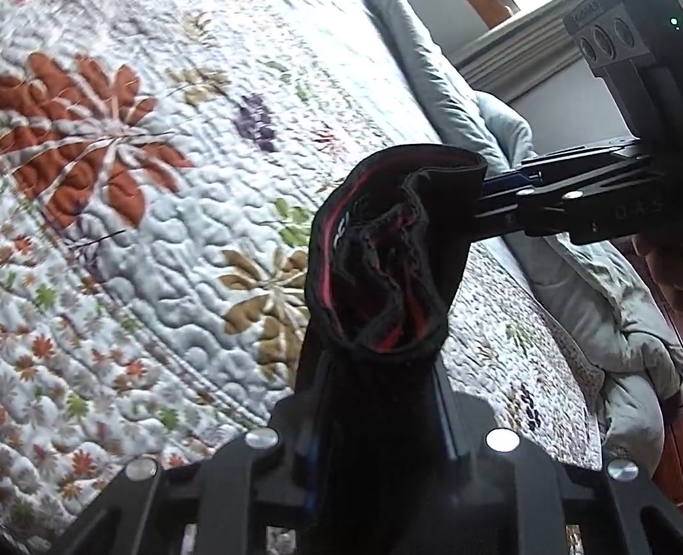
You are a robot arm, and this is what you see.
Operator: Can you see a grey blanket? Write 1 for yes and 0 for no.
Robot: 1
Operator: does the camera sit more than 0.6 metres from the quilted bed at <118, 165>
Write 1 for yes and 0 for no.
Robot: 0
